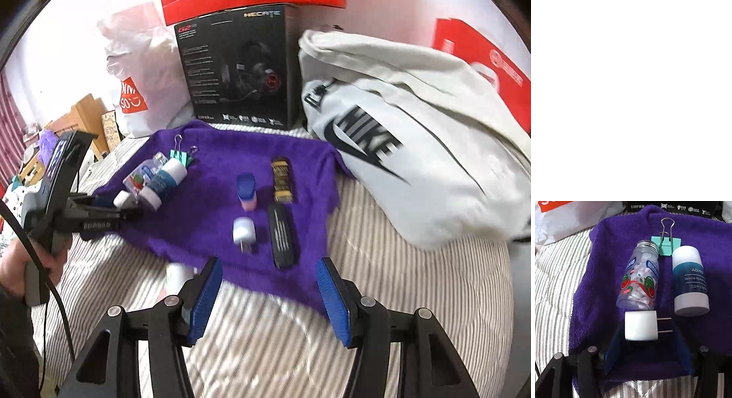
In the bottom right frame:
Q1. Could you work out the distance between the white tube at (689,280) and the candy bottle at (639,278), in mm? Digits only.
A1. 47

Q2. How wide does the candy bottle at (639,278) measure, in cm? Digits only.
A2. 3.4

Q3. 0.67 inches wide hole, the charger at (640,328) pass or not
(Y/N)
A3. N.

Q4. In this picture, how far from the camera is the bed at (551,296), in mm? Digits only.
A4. 143

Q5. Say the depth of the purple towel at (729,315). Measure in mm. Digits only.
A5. 130

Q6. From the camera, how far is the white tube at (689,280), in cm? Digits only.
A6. 11.0

